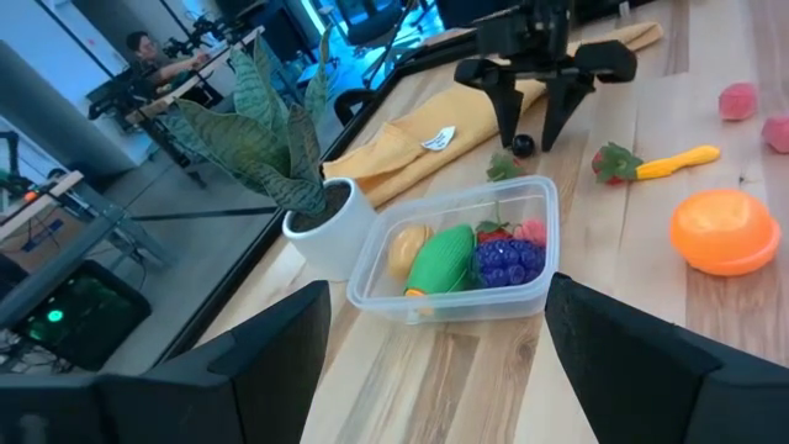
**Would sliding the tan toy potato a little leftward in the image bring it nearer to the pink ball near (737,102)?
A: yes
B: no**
B

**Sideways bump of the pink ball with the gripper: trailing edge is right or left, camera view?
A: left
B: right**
A

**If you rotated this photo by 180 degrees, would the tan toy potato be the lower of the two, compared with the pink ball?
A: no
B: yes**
A

